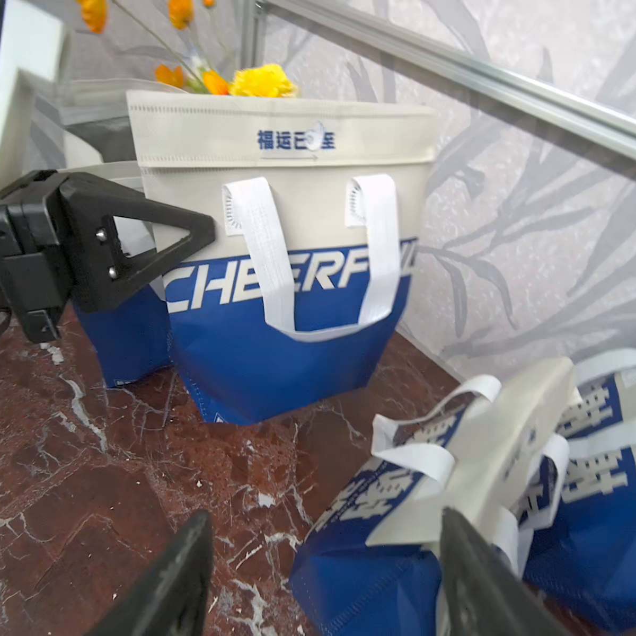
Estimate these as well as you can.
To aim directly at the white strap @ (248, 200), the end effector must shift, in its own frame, up.
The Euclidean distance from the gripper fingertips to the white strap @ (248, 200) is 0.183 m.
